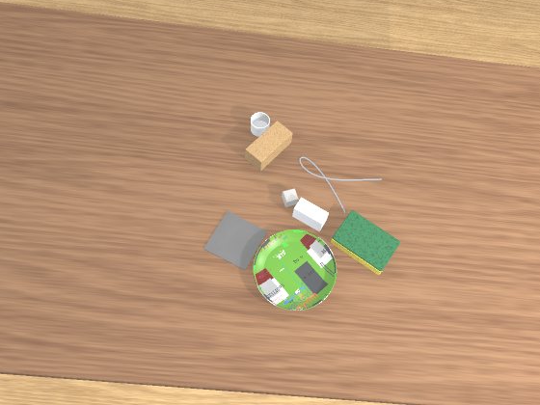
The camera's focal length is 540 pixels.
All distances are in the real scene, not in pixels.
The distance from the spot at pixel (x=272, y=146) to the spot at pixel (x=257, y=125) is 8.3 cm.
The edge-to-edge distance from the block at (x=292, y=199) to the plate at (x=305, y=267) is 5.6 cm.
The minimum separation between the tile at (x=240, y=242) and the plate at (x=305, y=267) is 1.5 cm.
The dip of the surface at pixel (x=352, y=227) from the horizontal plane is 0 deg.
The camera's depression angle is 65 deg.
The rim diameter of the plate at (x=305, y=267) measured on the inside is 15.3 cm.
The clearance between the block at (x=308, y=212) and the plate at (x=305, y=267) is 1.8 cm.
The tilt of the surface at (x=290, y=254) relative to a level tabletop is 0 deg.
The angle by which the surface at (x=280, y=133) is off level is 0 deg.
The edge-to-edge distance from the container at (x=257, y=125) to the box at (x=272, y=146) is 0.7 cm.
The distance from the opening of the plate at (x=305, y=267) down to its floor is 1.6 cm.
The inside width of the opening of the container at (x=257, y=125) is 3.7 cm.
